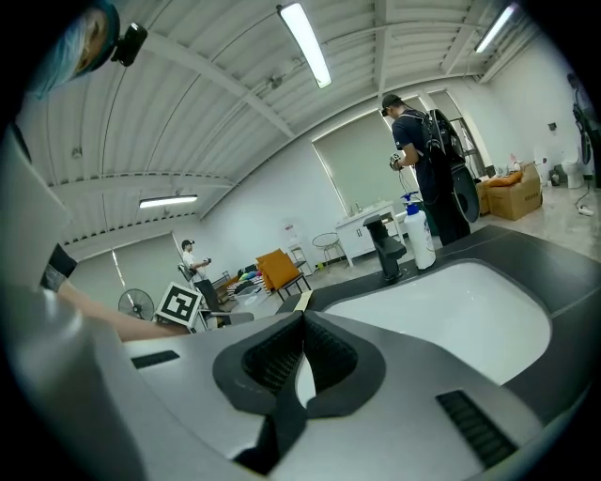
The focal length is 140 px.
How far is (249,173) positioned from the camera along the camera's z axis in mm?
3008

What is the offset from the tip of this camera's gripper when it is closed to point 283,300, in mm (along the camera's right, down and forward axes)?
(-286, 809, 1887)

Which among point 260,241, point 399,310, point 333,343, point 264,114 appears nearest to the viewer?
point 333,343

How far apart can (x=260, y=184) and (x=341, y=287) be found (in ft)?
10.82

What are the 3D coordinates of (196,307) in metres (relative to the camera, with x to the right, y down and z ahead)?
(-0.189, 0.117, 0.204)

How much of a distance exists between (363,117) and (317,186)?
1756 millimetres

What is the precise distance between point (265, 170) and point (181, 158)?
1771 millimetres

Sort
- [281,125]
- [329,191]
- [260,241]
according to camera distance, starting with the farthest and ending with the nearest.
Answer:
[260,241] → [329,191] → [281,125]

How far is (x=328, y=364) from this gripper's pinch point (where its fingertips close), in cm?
4.8

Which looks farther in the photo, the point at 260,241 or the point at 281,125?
the point at 260,241

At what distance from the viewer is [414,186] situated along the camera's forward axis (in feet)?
7.09

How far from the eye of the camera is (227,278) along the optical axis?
4082 mm

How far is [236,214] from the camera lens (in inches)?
140.27

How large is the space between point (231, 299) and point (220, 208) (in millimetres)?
2570

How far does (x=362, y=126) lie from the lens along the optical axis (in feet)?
7.36

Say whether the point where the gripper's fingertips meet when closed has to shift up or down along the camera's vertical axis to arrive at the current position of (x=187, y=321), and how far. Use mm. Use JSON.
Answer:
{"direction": "down", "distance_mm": 81}

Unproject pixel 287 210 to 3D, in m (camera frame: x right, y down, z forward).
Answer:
(-0.336, -0.686, 3.088)

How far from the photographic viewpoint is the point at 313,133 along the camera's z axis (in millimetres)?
2568

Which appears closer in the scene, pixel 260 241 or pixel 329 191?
pixel 329 191

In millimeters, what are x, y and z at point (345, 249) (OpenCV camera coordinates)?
(719, 130, 2360)

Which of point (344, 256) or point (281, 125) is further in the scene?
point (344, 256)

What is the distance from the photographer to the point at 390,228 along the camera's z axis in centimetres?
203.8

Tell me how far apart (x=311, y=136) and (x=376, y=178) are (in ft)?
5.22

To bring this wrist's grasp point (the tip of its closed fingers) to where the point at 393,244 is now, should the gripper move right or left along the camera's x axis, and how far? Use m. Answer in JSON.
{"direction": "right", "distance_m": 0.204}

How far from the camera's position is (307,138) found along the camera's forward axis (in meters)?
2.63

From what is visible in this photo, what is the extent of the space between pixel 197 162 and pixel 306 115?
7.331 feet

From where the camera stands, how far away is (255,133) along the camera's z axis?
85.40 inches
